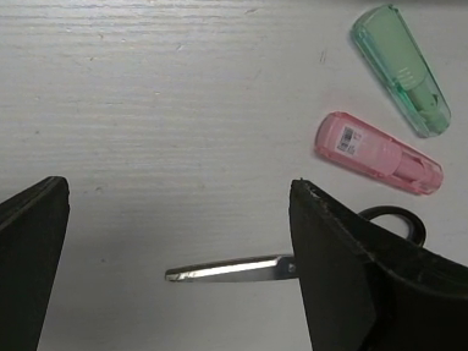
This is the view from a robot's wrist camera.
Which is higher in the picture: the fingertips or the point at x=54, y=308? the fingertips
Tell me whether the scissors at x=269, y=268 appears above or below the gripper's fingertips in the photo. below
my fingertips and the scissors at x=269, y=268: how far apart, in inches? 5.7
